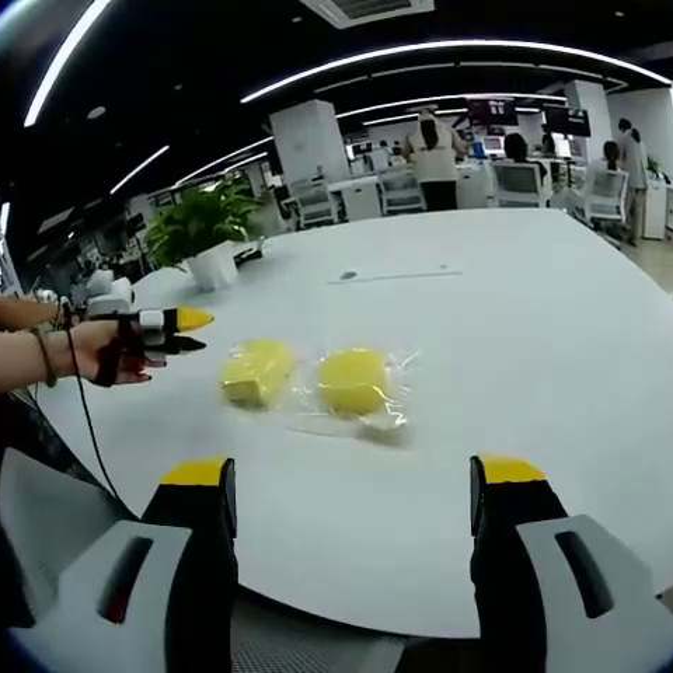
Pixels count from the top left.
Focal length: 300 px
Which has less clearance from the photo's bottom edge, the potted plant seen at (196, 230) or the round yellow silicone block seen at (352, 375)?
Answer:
the round yellow silicone block
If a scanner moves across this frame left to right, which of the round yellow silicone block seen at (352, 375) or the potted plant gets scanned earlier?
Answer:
the potted plant
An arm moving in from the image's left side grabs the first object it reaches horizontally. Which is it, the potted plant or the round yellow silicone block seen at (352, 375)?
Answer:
the potted plant
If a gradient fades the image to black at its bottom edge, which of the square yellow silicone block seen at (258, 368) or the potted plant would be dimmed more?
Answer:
the square yellow silicone block
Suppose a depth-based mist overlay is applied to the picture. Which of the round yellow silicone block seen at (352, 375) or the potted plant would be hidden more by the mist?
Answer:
the potted plant
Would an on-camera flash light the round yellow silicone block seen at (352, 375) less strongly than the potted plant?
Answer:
no
